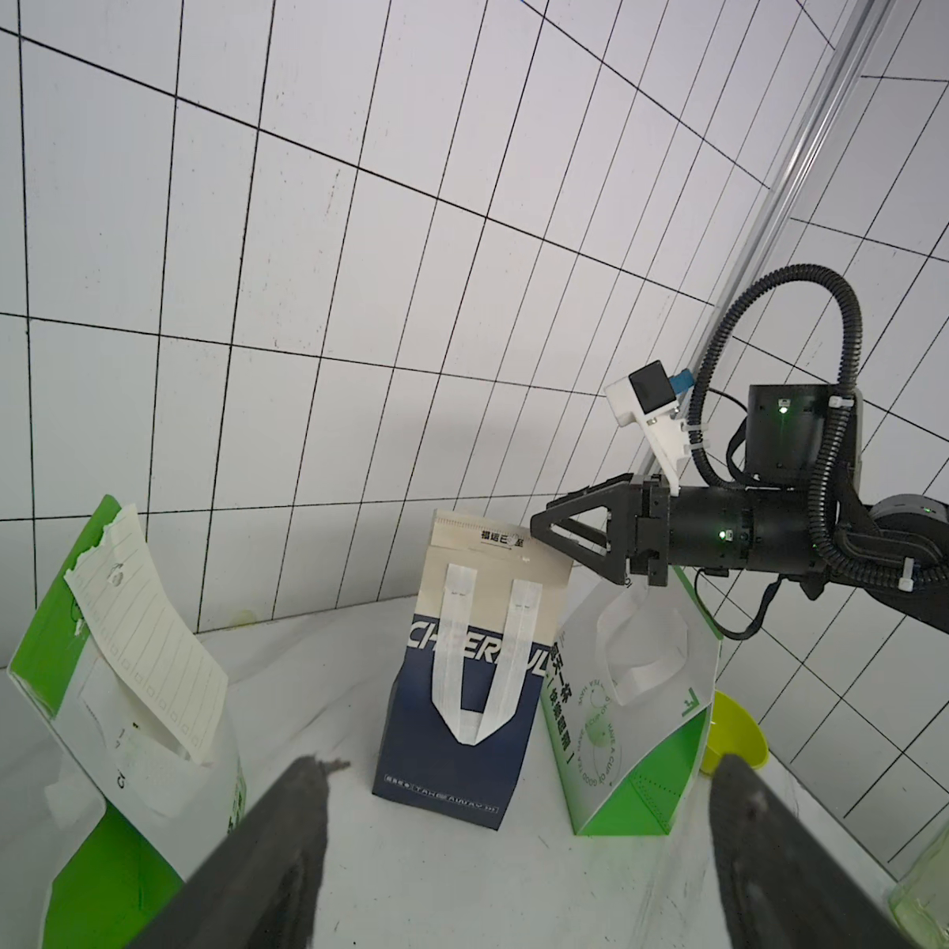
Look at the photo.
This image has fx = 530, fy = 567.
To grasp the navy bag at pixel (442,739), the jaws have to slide left.
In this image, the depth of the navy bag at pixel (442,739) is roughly 44.5 cm.
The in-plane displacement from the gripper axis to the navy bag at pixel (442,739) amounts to 5.2 cm left and 29.6 cm down.
